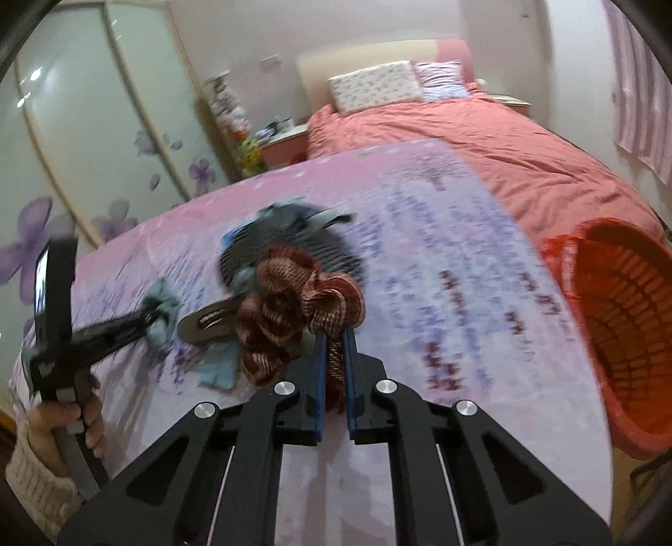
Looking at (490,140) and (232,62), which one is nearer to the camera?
(490,140)

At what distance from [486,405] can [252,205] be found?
37.2cm

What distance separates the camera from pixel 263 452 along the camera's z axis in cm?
4.9

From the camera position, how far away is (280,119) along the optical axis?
191.9cm

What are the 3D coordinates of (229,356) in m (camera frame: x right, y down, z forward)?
(-0.082, 0.064, 0.181)

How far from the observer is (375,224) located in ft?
0.84

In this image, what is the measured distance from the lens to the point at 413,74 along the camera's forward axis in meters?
1.50

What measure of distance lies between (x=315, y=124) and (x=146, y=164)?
1144 millimetres

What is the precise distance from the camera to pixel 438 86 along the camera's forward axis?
1.52 m

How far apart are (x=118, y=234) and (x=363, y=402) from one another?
136.5 cm

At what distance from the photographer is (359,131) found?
131.9 cm

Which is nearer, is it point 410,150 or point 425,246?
point 425,246

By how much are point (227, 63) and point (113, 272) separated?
211.6cm

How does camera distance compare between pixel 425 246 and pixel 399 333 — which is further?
pixel 425 246

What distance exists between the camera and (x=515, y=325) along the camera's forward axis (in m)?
0.15

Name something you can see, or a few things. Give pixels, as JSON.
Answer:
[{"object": "orange basket", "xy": [630, 319]}]

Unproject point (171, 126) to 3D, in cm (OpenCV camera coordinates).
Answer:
(-113.3, -101.3, 130.5)

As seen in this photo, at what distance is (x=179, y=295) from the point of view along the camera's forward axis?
264mm
